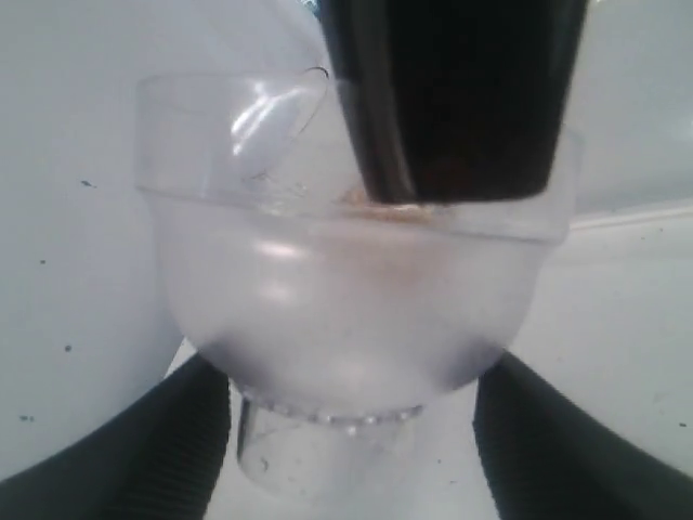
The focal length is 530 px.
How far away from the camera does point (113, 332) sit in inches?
22.85

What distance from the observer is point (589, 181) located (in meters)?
0.349

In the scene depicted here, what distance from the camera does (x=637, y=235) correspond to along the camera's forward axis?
304mm

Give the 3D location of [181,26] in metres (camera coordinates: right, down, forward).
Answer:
(-0.209, -0.267, 0.685)

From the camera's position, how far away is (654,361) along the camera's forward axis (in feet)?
0.851

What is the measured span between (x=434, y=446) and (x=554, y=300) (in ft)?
0.365

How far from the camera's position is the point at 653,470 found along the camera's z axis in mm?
72

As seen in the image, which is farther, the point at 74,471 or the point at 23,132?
the point at 23,132

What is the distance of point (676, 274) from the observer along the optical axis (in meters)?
0.277

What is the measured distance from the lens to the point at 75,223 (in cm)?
56.8

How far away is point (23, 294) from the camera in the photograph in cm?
52.6

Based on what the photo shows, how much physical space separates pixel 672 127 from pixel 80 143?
54.9 cm

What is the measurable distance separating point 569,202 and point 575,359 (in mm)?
108

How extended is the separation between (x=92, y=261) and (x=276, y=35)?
0.428m

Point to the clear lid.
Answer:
(347, 294)

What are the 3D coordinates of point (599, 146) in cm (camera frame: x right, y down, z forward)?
(17.1, -6.0, 36.1)

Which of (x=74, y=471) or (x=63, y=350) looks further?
(x=63, y=350)

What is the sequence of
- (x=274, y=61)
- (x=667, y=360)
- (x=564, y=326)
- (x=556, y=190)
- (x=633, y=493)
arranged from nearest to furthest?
(x=633, y=493) < (x=667, y=360) < (x=564, y=326) < (x=556, y=190) < (x=274, y=61)
